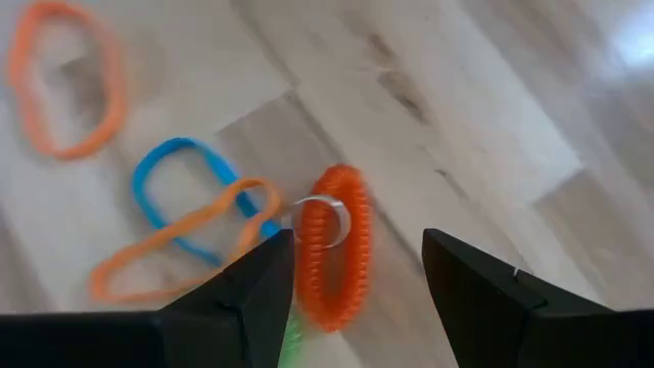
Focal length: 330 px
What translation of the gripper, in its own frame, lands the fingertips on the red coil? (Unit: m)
0.011 m left / 0.034 m down / 0.006 m forward
